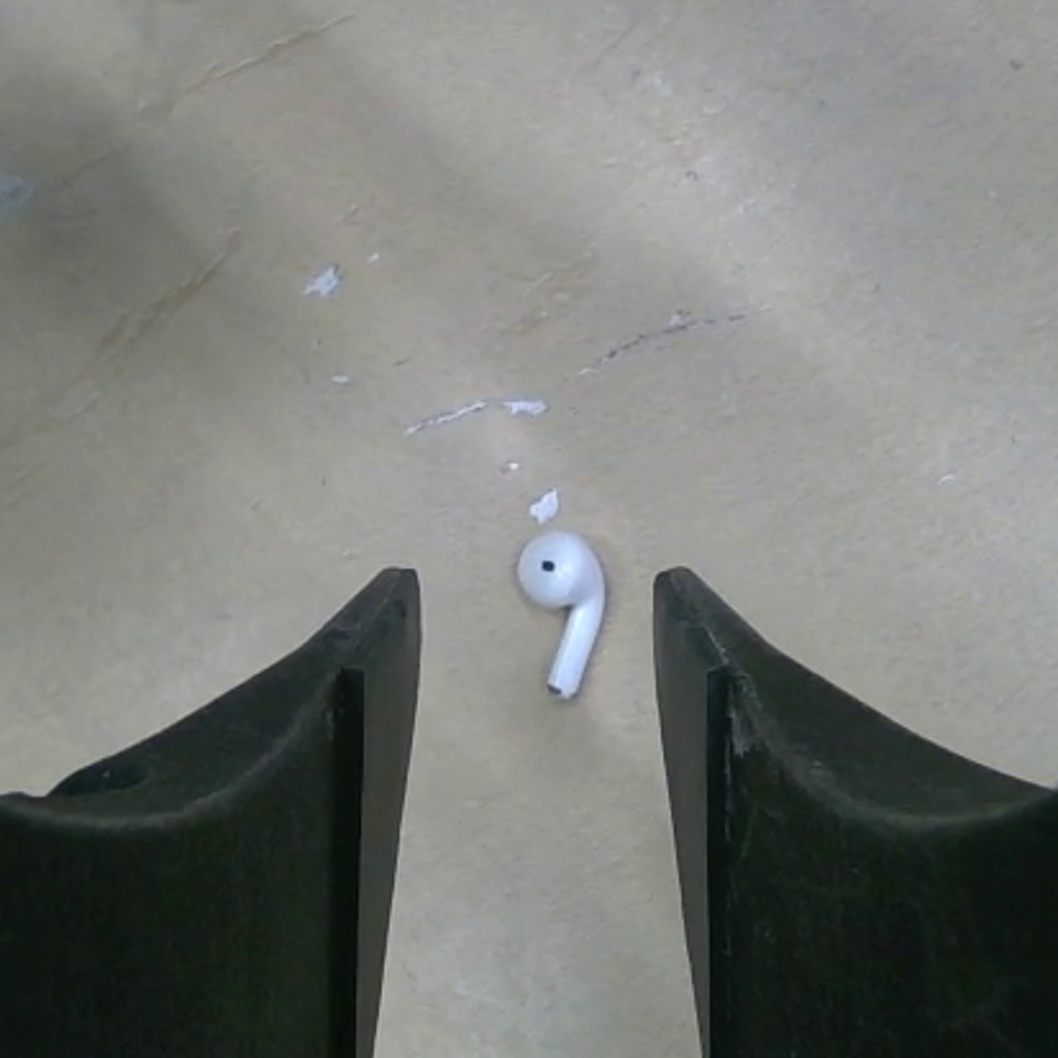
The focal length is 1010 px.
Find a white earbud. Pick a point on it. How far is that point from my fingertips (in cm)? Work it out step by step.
Where the fingertips would meet: at (536, 589), depth ≈ 15.0 cm
White earbud: at (559, 569), depth ≈ 20.2 cm
Forward = object depth - fingertip depth = 20.2 - 15.0 = 5.2 cm
Right of the fingertips ≈ 0.4 cm
Down from the fingertips ≈ 0.2 cm
Distance = sqrt(forward^2 + right^2 + down^2) = sqrt(5.2^2 + 0.4^2 + 0.2^2) = 5.2 cm
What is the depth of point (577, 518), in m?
0.212
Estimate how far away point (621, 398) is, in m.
0.214
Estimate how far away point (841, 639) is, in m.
0.202
